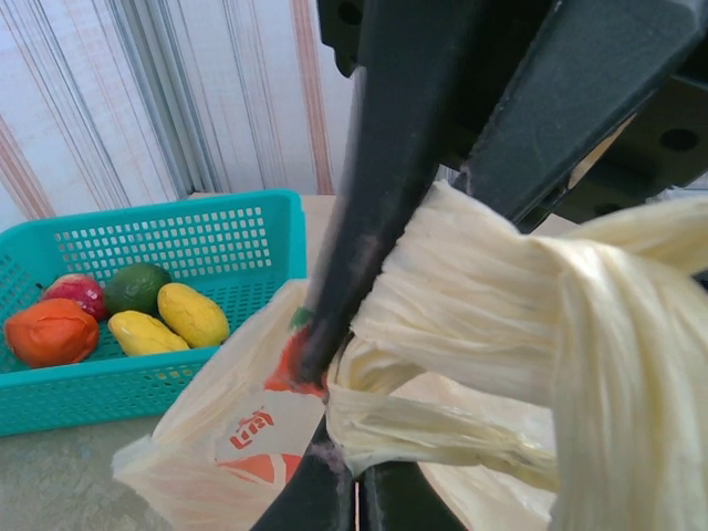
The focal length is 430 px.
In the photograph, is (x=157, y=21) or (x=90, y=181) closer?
(x=90, y=181)

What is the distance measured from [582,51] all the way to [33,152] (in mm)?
641

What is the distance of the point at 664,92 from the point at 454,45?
0.057 metres

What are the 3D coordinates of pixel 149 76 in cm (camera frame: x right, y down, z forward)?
(-32.7, -30.5, 70.1)

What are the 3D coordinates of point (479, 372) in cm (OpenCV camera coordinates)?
(2.1, 1.8, 6.9)

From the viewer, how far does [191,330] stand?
429mm

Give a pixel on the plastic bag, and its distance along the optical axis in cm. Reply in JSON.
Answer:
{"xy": [465, 288], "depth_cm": 6.5}

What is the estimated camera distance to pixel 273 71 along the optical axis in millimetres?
684

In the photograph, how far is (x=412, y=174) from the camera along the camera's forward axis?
0.065m

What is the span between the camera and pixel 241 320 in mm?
493

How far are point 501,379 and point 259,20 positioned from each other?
0.710 m

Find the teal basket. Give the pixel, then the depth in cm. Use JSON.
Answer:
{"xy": [221, 238], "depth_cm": 53.4}

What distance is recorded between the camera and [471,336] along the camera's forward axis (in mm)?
68

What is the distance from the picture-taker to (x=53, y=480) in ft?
1.167

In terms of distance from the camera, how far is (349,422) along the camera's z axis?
75 mm

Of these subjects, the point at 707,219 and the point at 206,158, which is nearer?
the point at 707,219

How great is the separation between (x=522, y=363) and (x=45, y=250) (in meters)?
0.601

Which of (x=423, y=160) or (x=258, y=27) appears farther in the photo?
(x=258, y=27)

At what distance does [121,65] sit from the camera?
2.142ft
